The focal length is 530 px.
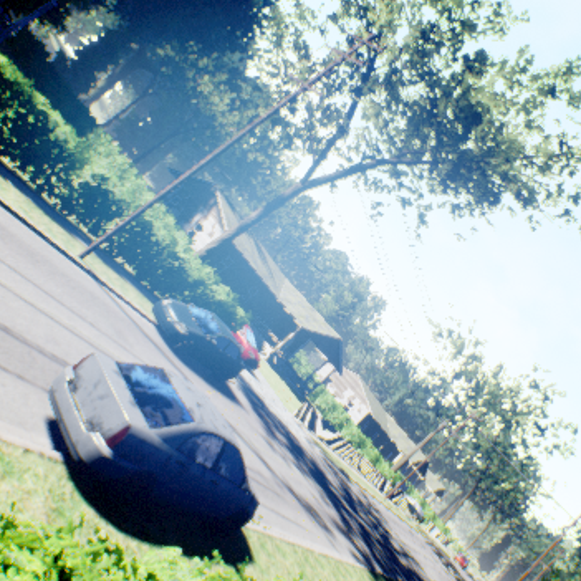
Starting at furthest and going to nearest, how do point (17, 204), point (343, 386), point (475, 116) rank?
1. point (343, 386)
2. point (475, 116)
3. point (17, 204)

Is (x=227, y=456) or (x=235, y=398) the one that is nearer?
(x=227, y=456)

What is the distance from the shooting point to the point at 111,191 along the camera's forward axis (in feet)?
64.0

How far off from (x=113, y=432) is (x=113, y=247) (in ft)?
47.7

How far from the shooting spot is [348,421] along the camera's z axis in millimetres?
60053

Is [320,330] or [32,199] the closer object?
[32,199]

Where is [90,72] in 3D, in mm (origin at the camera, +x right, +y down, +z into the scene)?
(-25703, -28761, 71223)

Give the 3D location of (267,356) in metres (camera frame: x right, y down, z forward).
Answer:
(-1.78, 5.85, 48.77)

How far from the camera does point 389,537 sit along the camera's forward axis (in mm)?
33036

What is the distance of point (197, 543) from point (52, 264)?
8.31 meters

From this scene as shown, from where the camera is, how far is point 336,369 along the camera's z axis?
5662 centimetres

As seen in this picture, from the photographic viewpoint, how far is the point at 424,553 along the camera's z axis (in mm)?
45312

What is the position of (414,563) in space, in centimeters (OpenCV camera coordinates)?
(809, 1728, 3403)

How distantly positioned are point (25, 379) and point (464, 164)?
76.6ft

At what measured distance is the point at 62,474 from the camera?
741 centimetres

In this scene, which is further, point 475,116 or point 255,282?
point 255,282

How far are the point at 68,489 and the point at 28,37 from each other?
198ft

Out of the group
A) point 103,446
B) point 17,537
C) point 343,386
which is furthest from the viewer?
point 343,386

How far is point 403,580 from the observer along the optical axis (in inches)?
974

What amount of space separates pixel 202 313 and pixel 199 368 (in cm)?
207

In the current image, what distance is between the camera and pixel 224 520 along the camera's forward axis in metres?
10.1

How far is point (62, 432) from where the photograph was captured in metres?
7.77

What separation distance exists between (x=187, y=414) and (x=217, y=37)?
5189cm
